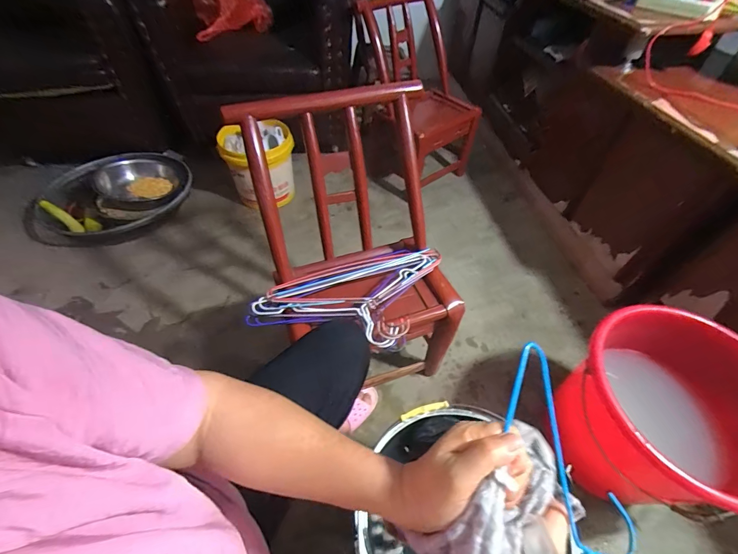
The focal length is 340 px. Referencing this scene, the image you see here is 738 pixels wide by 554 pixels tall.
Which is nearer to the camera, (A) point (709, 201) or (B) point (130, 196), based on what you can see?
(A) point (709, 201)

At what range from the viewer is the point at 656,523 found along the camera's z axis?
75.0 cm

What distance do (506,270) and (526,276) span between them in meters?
0.071

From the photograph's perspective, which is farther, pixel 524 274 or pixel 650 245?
pixel 524 274

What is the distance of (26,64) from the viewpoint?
0.925 m

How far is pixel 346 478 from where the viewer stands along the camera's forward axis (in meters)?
0.284

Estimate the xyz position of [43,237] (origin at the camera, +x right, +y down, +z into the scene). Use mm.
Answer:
(-1091, -132, 1137)

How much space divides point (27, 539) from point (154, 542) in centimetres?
7.5

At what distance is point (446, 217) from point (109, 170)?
1.253m

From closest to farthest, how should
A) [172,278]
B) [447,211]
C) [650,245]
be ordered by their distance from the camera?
[650,245] → [172,278] → [447,211]

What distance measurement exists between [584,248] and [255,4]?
1418mm

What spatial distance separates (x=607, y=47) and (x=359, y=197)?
95.0 centimetres

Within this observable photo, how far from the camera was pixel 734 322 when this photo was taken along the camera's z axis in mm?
785

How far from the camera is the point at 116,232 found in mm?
1127

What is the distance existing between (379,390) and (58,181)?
1340 mm

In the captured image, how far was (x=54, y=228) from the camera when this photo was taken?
1.141 meters

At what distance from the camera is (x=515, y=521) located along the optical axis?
27.0 cm

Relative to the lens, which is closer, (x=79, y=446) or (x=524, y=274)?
(x=79, y=446)

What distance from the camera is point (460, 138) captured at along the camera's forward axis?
1.392 m

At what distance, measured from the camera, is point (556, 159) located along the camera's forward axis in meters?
1.352

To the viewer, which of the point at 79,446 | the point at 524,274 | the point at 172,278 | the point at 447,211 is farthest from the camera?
the point at 447,211

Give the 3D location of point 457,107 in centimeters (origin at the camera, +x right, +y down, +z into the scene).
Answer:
(35.3, -67.8, 135.4)

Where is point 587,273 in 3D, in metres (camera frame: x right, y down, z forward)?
(0.718, -0.011, 1.114)
